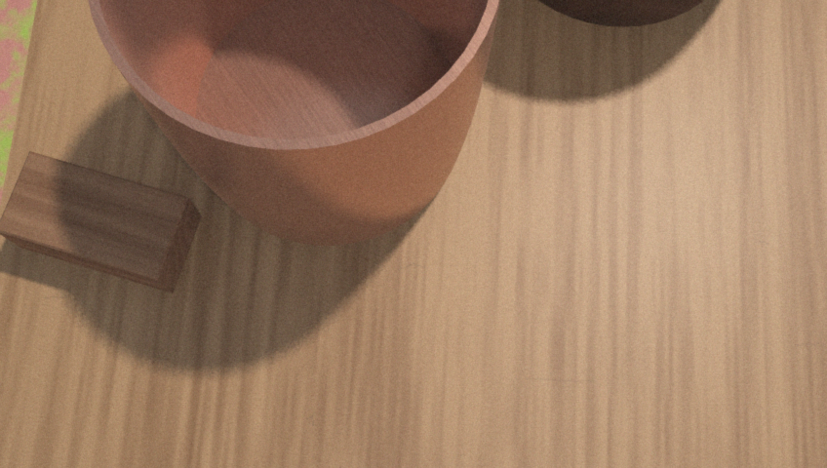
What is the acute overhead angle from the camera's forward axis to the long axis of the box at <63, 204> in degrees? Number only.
74
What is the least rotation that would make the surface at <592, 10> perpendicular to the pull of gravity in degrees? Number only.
81
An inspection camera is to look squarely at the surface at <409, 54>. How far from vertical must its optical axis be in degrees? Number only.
0
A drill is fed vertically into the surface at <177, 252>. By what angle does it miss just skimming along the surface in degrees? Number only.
0
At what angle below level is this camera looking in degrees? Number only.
75
